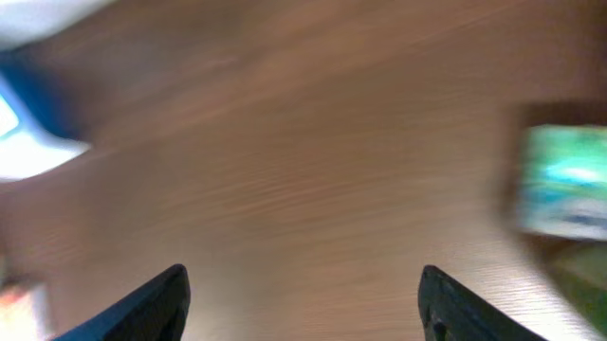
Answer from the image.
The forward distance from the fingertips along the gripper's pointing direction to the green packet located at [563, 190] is 110mm.
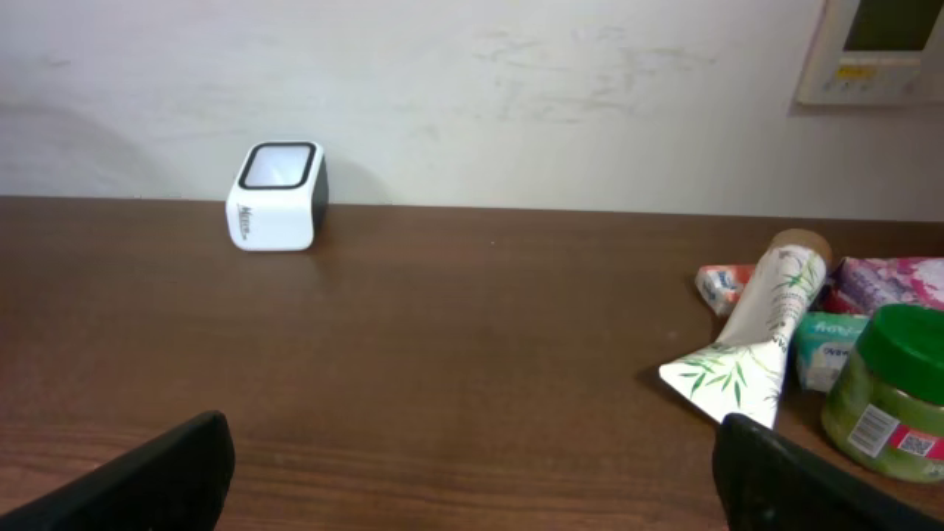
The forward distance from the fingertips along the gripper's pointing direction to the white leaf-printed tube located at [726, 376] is 185mm.
